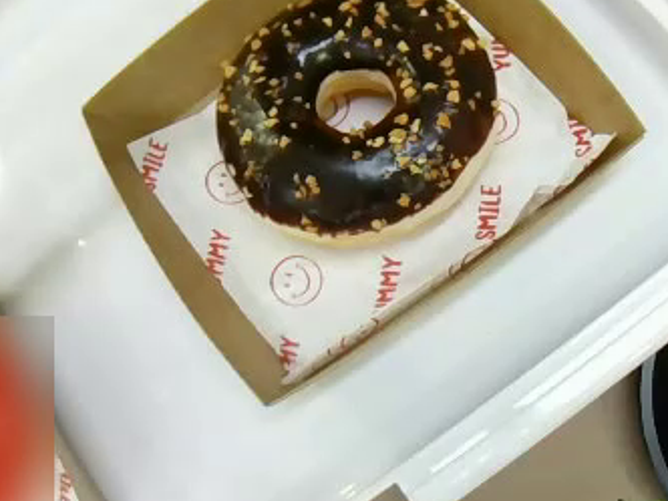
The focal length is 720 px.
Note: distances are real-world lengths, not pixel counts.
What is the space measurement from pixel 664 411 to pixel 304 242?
135mm

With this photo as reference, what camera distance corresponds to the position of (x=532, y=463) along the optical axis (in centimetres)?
22.8

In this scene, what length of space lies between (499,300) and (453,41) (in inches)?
3.38

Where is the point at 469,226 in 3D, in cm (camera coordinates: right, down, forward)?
(4.5, -0.9, 24.0)

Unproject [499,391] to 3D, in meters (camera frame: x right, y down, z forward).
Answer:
(0.054, 0.045, 0.227)

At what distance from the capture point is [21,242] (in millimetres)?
284

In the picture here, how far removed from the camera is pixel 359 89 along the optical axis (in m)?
0.24

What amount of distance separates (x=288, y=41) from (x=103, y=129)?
2.93 inches

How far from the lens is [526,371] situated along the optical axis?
226 mm

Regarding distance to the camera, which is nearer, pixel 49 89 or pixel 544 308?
pixel 544 308

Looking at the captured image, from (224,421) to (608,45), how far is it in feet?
0.63

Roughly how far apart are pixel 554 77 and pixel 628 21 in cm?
3.8

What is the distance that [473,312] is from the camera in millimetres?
237

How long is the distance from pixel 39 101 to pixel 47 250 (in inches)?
2.72

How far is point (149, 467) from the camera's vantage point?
9.83 inches

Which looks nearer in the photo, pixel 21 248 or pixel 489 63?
pixel 489 63

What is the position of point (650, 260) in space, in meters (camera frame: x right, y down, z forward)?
(0.104, 0.001, 0.223)

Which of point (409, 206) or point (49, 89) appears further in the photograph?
point (49, 89)

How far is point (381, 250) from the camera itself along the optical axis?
245 mm

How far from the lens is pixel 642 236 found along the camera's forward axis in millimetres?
226

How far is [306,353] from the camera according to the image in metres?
0.24
